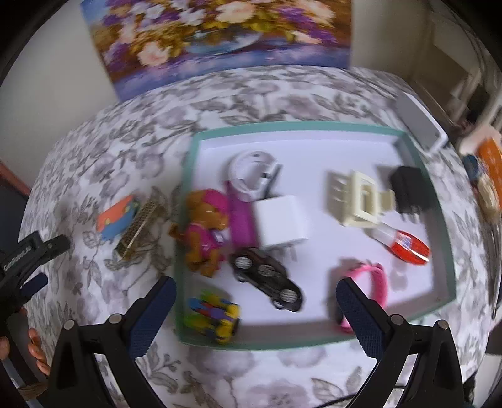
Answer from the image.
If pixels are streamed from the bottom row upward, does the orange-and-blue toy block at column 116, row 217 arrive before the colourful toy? no
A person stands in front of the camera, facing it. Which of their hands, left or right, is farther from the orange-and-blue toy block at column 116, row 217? left
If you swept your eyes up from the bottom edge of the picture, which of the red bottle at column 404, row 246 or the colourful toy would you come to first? the colourful toy
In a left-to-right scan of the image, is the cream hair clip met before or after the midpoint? after
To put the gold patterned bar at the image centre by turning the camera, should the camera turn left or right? left
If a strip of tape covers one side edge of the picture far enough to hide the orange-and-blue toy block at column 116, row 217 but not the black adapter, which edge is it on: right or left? left
